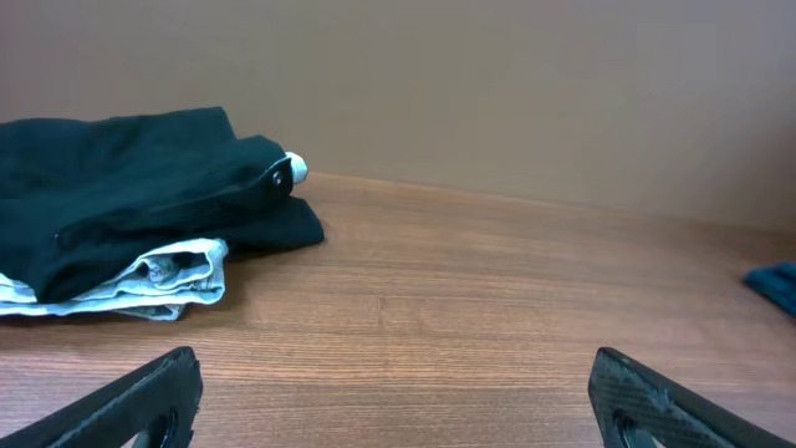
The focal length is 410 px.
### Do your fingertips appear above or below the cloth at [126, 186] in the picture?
Below.

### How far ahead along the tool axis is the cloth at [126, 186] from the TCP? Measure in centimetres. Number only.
23.2

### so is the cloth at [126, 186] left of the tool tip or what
Yes.

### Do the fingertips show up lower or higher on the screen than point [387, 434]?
Higher.

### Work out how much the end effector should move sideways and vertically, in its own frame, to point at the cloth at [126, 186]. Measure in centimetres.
21.9 left, 4.1 down

